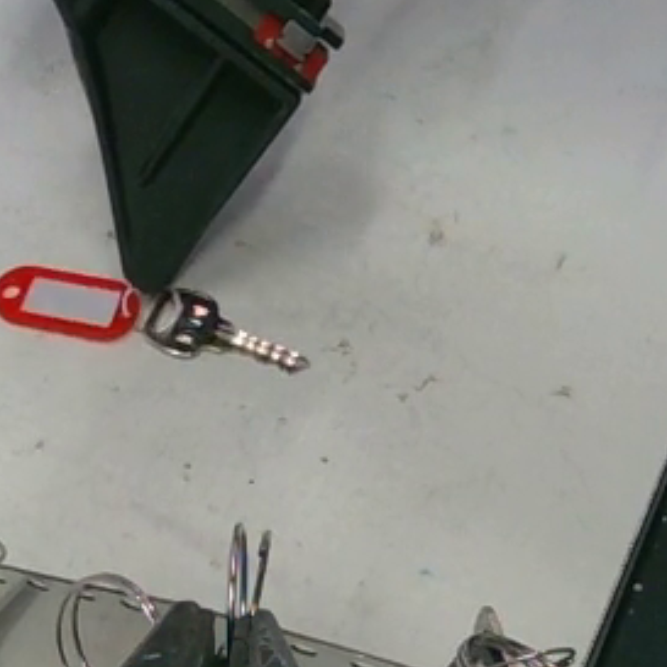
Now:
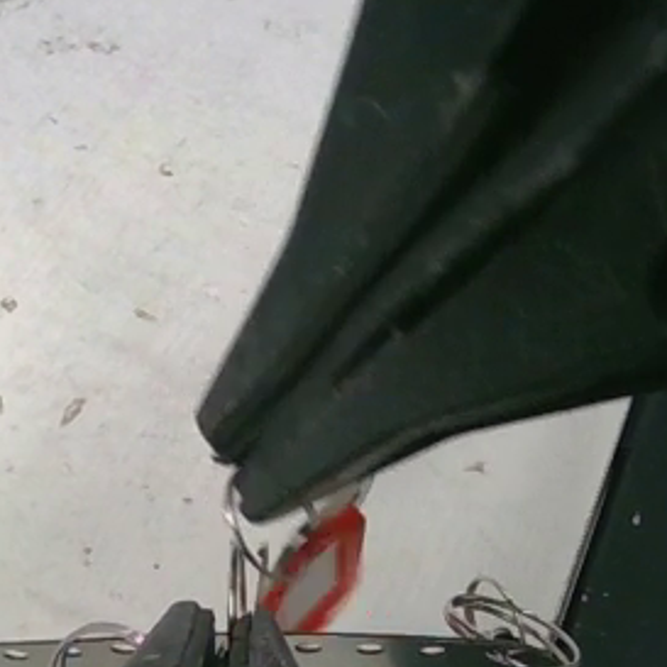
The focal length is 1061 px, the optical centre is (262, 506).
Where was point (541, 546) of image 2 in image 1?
[623, 467]
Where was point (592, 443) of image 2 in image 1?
out of view
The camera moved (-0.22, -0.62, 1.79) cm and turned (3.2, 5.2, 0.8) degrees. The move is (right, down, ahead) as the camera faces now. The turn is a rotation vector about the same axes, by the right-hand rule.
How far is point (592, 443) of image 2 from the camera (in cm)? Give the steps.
Match in image 1: out of view, so can't triangulate
Depth ≈ 33.8 cm
